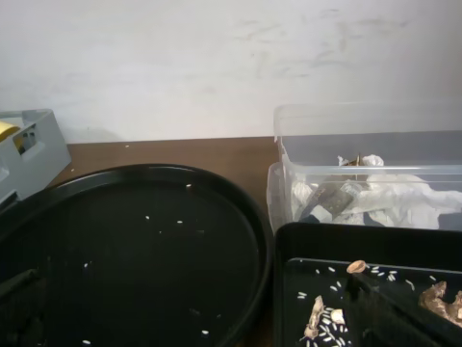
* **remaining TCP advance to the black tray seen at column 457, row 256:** 156 millimeters
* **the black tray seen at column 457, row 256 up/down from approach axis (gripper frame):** 116 millimeters down
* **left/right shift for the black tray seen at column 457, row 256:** 242 millimeters to the right
